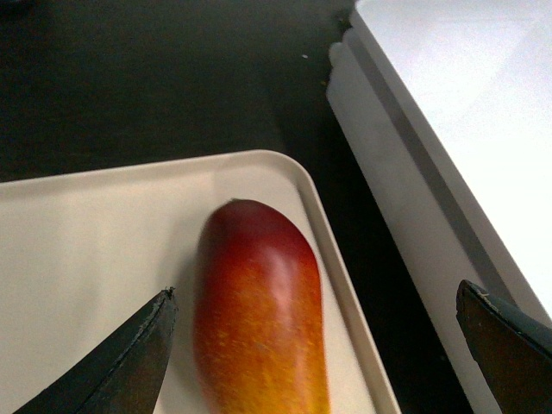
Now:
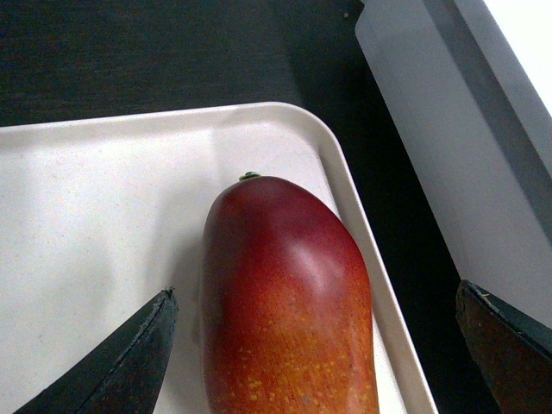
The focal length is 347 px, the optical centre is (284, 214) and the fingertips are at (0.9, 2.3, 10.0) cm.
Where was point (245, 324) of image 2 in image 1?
[218, 295]
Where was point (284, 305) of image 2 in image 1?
[247, 282]
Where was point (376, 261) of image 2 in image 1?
[337, 260]
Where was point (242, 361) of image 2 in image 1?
[215, 319]
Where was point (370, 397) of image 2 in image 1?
[311, 350]
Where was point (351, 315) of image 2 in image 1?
[298, 290]
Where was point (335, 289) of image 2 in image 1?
[286, 273]
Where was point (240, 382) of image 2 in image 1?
[212, 334]
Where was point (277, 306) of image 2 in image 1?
[241, 282]
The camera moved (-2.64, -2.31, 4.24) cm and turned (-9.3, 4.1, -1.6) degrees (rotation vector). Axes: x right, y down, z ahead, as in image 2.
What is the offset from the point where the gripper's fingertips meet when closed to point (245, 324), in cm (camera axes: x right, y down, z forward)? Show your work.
Same point in image 1: (218, 295)
Lens distortion: small
With the camera's turn undone = (218, 295) rotated by (9.3, -4.1, 1.6) degrees = (192, 236)
Shift in y = 236 - 324 = -88 px
Pixels from centre = 236 - 214 = 22 px
Depth = (focal length * move down - pixels from centre * move ahead) / shift = (347 * (-2.31) - 22 * 4.24) / (-88) = (-801.57 - 93.28) / (-88) = -894.85 / (-88) = 10.2 cm
Right of the camera = (x - centre x) * depth / focal length = (245 - 284) * 10.2 / 347 = -1.1 cm
Down from the camera = (y - centre y) * depth / focal length = (324 - 214) * 10.2 / 347 = 3.2 cm
From the fingertips = (right, down, depth) - fingertips = (-1.1, 3.2, 10.2) - (0.9, 2.3, 10.0) = (-2.0, 0.9, 0.2) cm
Between the fingers? maybe
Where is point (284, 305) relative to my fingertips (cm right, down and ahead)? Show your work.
Same point in image 1: (247, 282)
Lens distortion: small
With the camera's turn undone = (247, 282) rotated by (9.3, -4.1, 1.6) degrees = (221, 224)
Shift in y = 224 - 305 = -81 px
Pixels from centre = 224 - 214 = 10 px
Depth = (focal length * move down - pixels from centre * move ahead) / shift = (347 * (-2.31) - 10 * 4.24) / (-81) = (-801.57 - 42.4) / (-81) = -843.97 / (-81) = 10.4 cm
Right of the camera = (x - centre x) * depth / focal length = (284 - 284) * 10.4 / 347 = 0.0 cm
Down from the camera = (y - centre y) * depth / focal length = (305 - 214) * 10.4 / 347 = 2.7 cm
From the fingertips = (right, down, depth) - fingertips = (0.0, 2.7, 10.4) - (0.9, 2.3, 10.0) = (-0.9, 0.4, 0.4) cm
Between the fingers? yes
